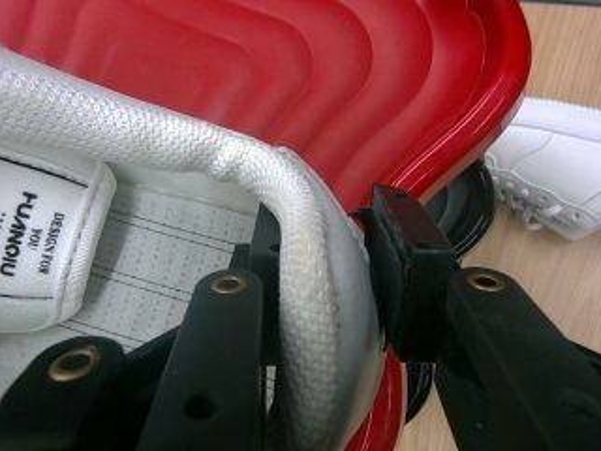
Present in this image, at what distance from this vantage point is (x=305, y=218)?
91 mm

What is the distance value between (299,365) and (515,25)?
0.18 m

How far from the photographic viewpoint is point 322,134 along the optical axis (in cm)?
18.3

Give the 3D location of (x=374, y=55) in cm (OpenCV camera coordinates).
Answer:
(3.4, -7.8, 18.6)

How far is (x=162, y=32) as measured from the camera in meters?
0.17

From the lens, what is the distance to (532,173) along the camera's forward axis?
37.8 centimetres

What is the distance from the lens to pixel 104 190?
0.464ft

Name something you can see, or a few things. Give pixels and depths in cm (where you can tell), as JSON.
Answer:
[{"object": "printed tongue label", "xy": [0, 220]}, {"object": "red tray", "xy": [303, 85], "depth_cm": 18.2}, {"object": "white sneaker", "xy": [49, 233]}]

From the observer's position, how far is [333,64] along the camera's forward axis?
0.602 feet

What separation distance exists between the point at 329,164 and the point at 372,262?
8.9 cm

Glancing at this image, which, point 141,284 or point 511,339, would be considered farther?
point 141,284

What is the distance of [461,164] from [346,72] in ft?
0.22

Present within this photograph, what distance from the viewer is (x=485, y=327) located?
0.06 meters

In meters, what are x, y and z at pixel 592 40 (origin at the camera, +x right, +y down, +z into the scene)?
(0.341, -0.216, 0.467)

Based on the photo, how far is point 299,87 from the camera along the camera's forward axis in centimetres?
18.2

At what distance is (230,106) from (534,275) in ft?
1.28

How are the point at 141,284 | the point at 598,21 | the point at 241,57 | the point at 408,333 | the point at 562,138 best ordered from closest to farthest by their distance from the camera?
1. the point at 408,333
2. the point at 141,284
3. the point at 241,57
4. the point at 562,138
5. the point at 598,21

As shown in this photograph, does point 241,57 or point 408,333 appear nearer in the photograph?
point 408,333
